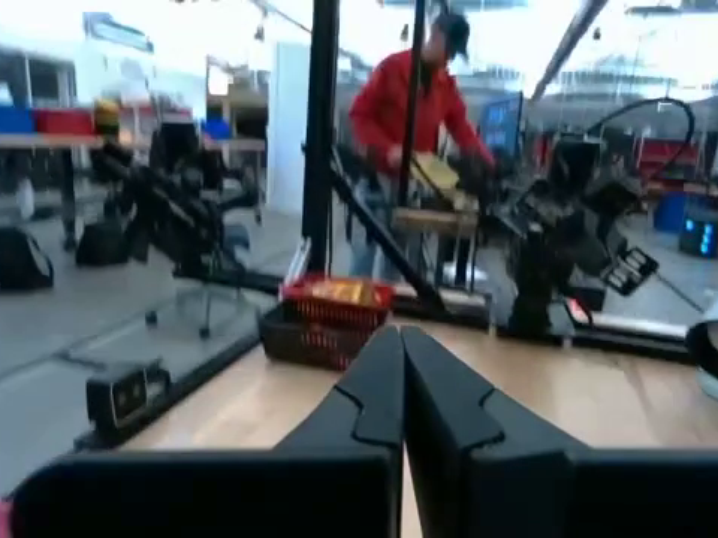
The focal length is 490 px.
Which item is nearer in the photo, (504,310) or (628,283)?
(628,283)

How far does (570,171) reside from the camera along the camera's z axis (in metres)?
0.608

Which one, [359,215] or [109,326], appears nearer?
[359,215]

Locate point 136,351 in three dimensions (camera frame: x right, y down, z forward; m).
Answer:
(-1.152, 0.430, 2.517)

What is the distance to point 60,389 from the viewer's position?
215.8 cm

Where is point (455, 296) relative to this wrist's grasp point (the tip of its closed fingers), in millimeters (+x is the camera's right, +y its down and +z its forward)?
(173, 34, 817)

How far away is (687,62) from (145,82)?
5.185 metres

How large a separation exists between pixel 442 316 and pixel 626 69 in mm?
5044

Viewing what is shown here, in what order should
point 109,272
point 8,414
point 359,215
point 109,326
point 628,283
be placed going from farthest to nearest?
1. point 109,272
2. point 109,326
3. point 8,414
4. point 359,215
5. point 628,283

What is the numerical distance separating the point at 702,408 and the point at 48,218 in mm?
4510

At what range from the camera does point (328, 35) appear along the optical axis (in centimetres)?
74.6

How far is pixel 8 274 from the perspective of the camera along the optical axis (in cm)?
319.0

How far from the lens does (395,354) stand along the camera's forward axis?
0.290ft

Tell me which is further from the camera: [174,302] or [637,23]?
[637,23]

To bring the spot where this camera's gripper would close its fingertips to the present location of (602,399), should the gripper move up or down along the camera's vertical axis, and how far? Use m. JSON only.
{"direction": "down", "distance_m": 0.136}

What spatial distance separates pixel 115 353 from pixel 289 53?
3864 mm

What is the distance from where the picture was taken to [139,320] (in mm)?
2933

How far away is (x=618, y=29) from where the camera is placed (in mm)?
4641

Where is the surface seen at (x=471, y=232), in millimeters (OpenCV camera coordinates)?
(466, -152, 2015)

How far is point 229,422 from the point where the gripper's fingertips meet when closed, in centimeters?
41.1

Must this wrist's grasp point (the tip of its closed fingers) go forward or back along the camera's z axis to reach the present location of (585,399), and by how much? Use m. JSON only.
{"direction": "forward", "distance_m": 0.461}

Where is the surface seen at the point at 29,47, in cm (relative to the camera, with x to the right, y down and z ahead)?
(-278.0, -187.2, 405.4)

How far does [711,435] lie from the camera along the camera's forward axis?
50.8 cm

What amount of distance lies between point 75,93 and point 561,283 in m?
4.893

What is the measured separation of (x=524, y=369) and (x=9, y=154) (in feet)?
13.516

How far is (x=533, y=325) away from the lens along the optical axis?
0.740 meters

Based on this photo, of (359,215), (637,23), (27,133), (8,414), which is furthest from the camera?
(637,23)
